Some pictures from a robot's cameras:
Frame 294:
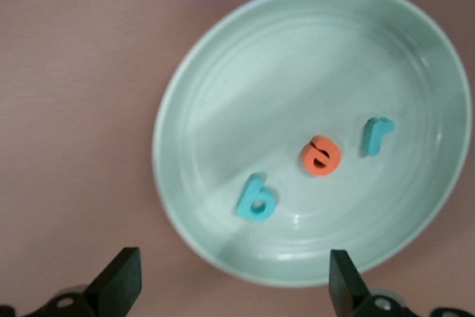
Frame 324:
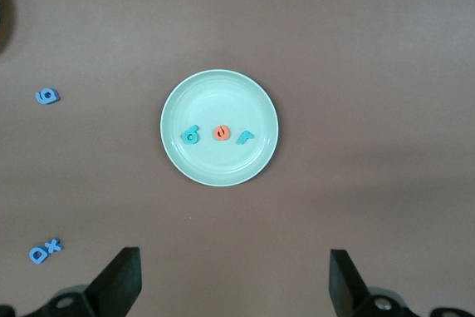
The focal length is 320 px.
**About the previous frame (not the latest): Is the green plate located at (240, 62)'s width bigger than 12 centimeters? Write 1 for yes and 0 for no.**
1

